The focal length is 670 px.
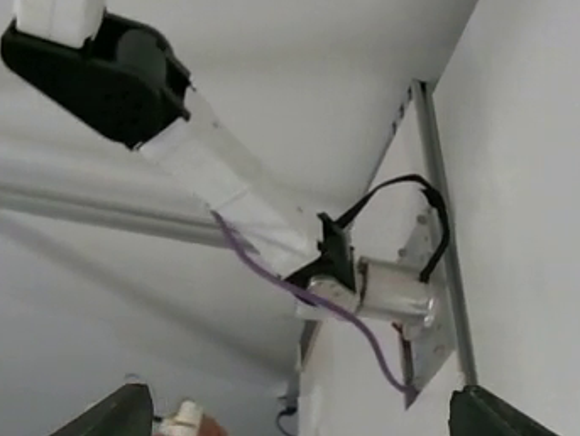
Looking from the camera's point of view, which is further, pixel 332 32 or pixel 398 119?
pixel 398 119

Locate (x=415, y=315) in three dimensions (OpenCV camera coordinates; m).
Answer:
(0.132, 0.103, 0.692)

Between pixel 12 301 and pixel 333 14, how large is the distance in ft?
2.711

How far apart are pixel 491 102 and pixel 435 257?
6.41 inches

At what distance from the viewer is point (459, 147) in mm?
729

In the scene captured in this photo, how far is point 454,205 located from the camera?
70.7 cm

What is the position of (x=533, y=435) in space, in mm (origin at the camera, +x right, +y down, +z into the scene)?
(39, 35, 103)

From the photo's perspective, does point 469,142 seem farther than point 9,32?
Yes

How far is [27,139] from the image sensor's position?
100.5 centimetres

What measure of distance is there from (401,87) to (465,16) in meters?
0.128

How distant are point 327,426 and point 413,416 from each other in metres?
0.361

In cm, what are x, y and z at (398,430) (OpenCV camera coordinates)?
(12.1, 23.6, 71.7)

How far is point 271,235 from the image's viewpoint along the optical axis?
62.8cm

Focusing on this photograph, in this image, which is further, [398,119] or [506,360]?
[398,119]

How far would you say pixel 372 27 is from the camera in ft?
2.888

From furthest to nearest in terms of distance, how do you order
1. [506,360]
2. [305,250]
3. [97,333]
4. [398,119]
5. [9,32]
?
1. [97,333]
2. [398,119]
3. [305,250]
4. [506,360]
5. [9,32]

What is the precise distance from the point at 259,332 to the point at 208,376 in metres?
0.204

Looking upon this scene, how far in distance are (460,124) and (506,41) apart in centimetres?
10.7

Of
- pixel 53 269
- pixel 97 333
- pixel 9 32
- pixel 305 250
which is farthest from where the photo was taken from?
pixel 97 333

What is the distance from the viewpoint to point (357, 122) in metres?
0.990

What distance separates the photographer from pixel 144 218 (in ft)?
3.587

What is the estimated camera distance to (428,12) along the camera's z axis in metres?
0.861

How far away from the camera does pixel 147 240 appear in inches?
45.07
